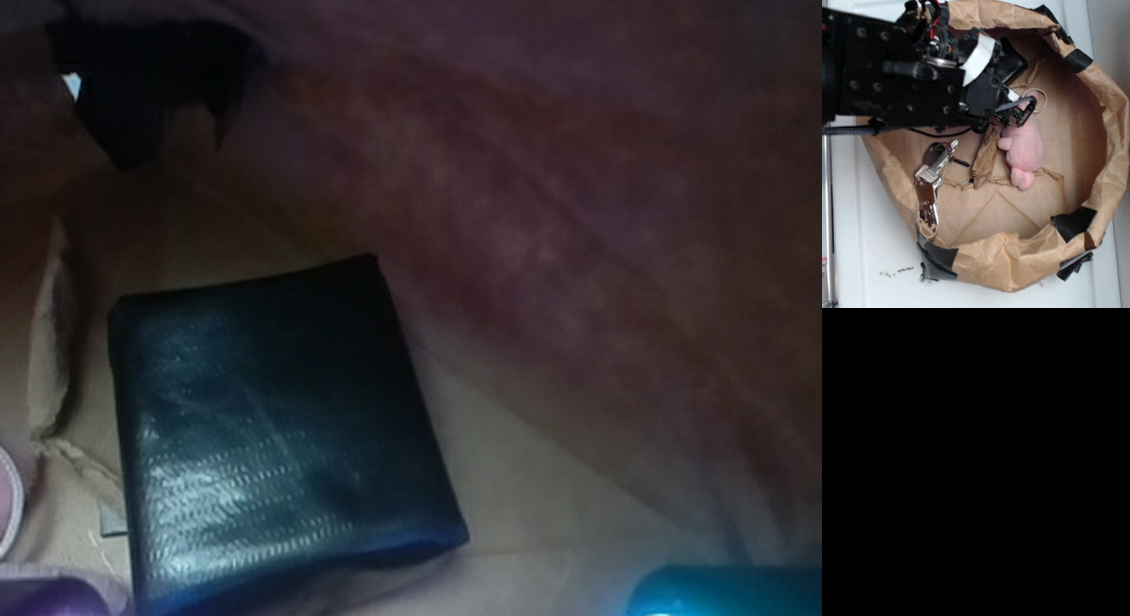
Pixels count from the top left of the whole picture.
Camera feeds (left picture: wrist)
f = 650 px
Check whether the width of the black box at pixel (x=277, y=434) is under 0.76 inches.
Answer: No
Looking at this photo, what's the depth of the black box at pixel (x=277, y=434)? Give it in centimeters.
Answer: 8.8
